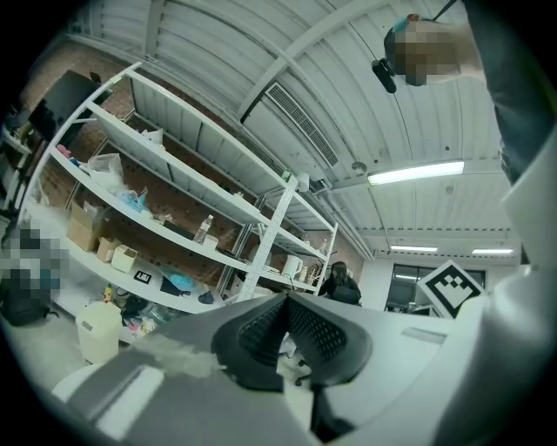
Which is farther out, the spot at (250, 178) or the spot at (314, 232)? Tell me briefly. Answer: I'd go with the spot at (314, 232).
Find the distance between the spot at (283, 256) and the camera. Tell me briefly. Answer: 2.03 m, roughly.
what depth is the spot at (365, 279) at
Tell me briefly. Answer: 4.26 m from the camera.
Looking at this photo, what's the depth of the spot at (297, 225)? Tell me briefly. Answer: Depth: 2.17 m.
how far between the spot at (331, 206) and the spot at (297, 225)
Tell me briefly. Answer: Roughly 0.84 m.
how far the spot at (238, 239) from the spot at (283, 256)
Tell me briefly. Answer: I get 0.81 m.
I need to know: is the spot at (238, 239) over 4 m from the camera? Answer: No
